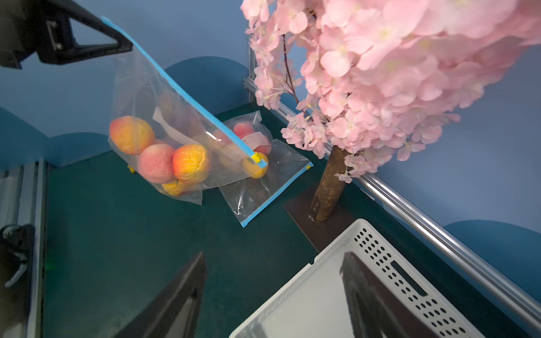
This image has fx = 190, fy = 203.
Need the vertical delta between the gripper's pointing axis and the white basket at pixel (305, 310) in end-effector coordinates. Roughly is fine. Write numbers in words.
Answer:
down thirty-three centimetres
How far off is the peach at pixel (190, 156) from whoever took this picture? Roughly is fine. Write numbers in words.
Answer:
thirty-seven centimetres
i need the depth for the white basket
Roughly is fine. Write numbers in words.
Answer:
thirty-seven centimetres
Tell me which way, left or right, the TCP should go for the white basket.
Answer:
right
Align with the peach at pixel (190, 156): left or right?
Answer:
left
